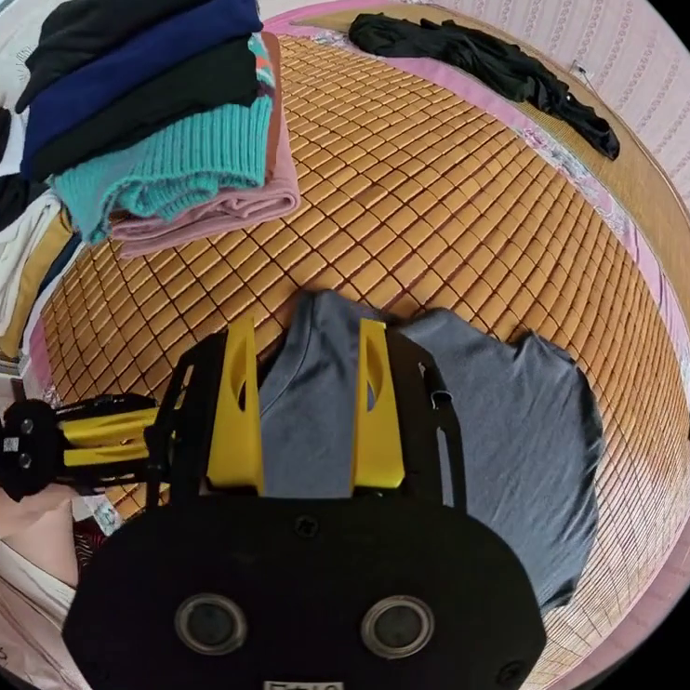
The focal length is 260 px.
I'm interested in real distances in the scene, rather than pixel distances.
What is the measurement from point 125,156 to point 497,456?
16.66 inches

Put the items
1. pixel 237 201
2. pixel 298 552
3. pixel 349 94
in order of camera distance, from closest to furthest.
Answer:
pixel 298 552 < pixel 237 201 < pixel 349 94

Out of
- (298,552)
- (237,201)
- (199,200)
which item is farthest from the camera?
(237,201)

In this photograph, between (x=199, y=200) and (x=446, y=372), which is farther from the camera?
(x=446, y=372)

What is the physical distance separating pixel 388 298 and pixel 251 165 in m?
0.16

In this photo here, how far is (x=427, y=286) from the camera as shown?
242mm

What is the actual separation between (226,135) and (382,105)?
28.7cm

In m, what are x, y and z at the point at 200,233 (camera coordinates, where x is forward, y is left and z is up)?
(0.235, 0.154, 0.119)

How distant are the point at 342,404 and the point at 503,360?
6.22 inches

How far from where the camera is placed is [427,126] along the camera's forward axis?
275 millimetres

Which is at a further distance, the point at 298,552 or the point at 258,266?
the point at 258,266

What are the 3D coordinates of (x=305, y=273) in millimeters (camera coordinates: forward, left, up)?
(238, 37, 67)

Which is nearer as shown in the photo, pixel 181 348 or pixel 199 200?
pixel 199 200

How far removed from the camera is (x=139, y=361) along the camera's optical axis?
0.716ft

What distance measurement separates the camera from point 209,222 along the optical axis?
0.23 meters

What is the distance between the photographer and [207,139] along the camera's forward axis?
0.13 m

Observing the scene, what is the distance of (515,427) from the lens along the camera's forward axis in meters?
0.22

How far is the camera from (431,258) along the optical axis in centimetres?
24.6

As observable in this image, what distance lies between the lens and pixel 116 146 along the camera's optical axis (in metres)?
0.12

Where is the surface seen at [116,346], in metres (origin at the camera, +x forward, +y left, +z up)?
(0.219, 0.253, -0.007)

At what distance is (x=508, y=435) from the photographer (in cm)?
22.4

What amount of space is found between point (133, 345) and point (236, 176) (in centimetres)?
20.7

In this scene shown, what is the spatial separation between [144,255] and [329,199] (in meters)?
0.23
